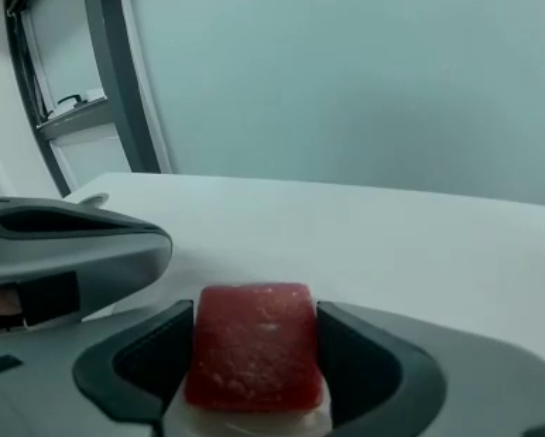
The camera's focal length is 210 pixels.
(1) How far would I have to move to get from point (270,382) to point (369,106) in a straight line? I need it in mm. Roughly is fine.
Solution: 582 mm.
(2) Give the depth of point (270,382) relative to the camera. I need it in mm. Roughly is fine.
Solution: 82 mm.
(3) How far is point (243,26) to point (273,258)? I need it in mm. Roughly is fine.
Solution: 573 mm.
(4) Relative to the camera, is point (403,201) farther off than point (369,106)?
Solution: No.
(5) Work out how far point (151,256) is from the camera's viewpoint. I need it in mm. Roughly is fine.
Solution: 95 mm.
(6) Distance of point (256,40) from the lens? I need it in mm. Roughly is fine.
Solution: 437 mm.
